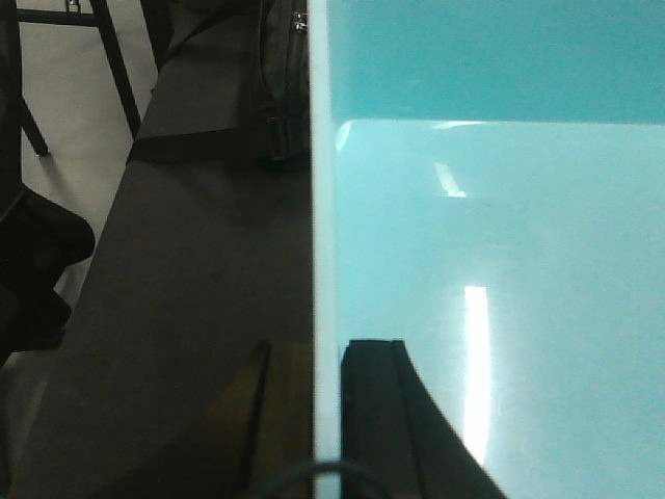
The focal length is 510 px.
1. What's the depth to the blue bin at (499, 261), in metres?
About 0.195 metres.
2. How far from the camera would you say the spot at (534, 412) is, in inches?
About 6.6 inches.
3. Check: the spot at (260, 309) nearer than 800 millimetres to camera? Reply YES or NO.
YES.
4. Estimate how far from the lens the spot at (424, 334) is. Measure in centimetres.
About 18.0 centimetres.
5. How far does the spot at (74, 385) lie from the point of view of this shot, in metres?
About 0.475 metres.
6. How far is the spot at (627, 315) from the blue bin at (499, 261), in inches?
About 1.9 inches.
